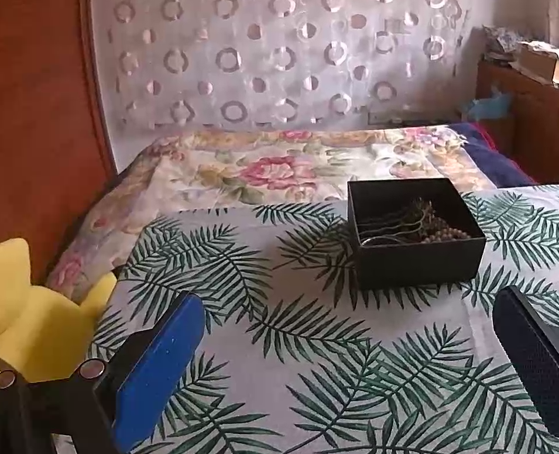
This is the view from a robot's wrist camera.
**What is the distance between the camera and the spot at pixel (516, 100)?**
About 1.61 m.

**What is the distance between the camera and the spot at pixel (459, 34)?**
About 1.80 m.

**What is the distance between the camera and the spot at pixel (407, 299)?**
About 0.33 m.

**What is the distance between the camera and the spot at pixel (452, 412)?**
About 0.23 m.

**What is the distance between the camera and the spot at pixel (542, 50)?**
About 1.30 m.

